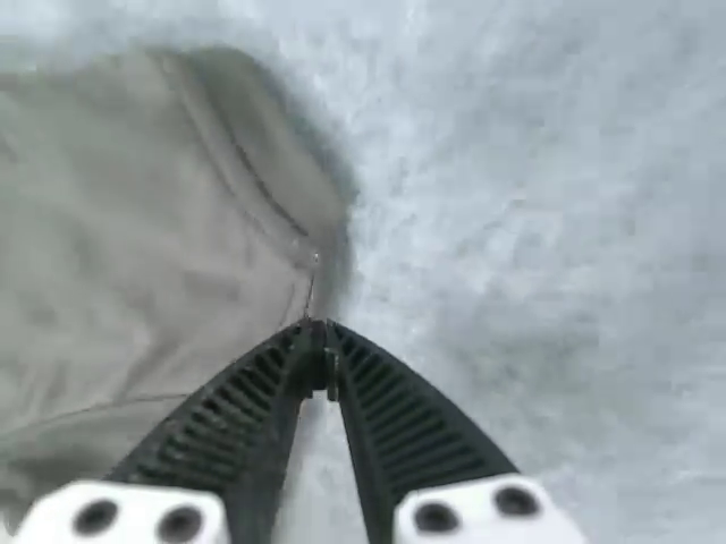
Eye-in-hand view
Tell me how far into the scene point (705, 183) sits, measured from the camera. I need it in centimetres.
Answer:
15.8 centimetres
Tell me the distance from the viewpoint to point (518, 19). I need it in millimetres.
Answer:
141 millimetres
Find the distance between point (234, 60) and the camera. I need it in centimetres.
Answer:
14.8 centimetres
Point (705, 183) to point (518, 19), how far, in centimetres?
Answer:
7.7 centimetres
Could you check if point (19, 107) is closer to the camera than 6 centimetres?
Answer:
no
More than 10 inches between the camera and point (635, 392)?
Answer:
no
